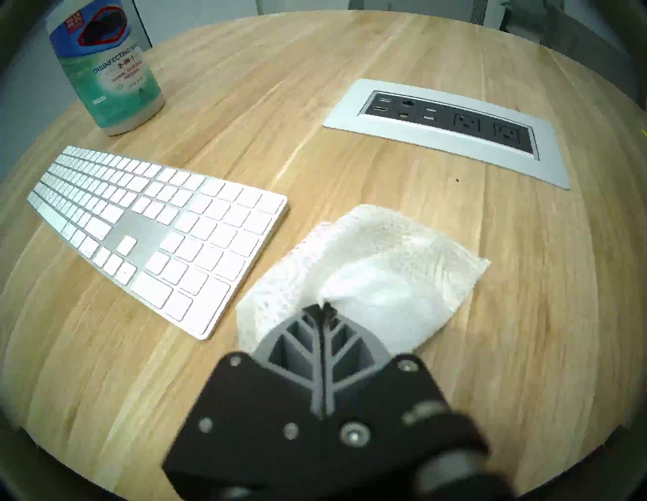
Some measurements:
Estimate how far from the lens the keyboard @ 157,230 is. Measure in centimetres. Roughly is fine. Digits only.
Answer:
19
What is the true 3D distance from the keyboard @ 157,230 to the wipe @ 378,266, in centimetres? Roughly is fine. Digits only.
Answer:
17
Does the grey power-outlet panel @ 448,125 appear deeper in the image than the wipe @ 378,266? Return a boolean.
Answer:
True
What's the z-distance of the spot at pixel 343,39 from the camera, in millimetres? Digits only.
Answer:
407
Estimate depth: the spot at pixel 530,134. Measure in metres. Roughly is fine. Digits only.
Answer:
0.22
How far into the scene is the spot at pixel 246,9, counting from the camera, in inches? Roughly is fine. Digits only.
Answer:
72
